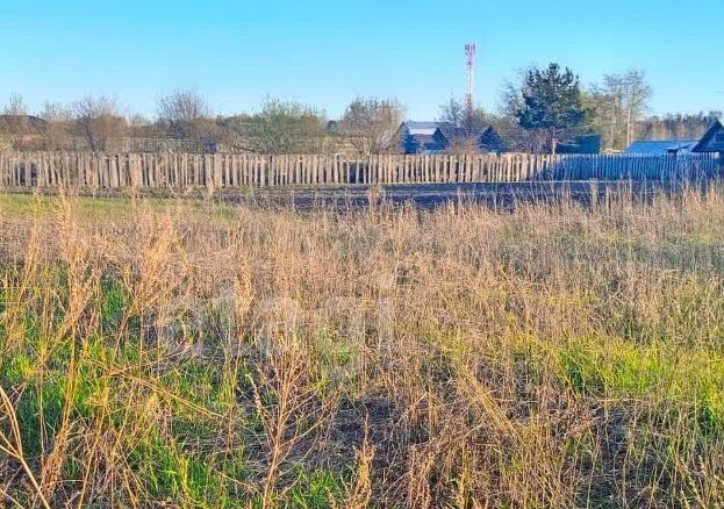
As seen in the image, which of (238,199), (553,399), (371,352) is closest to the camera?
(553,399)

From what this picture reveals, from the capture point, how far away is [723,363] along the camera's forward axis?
492 cm

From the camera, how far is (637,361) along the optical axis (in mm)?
5015

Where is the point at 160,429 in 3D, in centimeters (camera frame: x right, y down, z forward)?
(-108, 94, 399)

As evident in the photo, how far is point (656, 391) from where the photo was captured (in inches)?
176

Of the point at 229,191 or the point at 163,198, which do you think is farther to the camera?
the point at 229,191

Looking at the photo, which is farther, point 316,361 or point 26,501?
point 316,361

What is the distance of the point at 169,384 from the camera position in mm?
4638

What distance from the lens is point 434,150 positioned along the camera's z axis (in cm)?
5807

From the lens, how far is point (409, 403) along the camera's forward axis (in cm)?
426

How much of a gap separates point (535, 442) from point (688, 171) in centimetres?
3094

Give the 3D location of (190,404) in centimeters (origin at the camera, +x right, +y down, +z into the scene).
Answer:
(-89, 78, 386)

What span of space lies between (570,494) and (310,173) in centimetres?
2816

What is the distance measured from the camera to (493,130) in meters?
56.7

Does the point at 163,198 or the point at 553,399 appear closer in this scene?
the point at 553,399

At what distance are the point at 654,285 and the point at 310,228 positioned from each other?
5.35 metres

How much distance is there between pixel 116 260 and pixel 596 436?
4.06m

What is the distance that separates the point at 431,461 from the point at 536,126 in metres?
51.7

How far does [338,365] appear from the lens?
500 centimetres

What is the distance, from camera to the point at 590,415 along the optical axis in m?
4.10

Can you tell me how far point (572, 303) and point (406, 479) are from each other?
3.44 m

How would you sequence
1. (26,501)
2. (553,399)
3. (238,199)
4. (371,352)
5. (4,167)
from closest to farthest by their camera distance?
(26,501) < (553,399) < (371,352) < (238,199) < (4,167)

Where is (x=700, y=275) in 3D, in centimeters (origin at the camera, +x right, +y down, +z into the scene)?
(346, 24, 842)
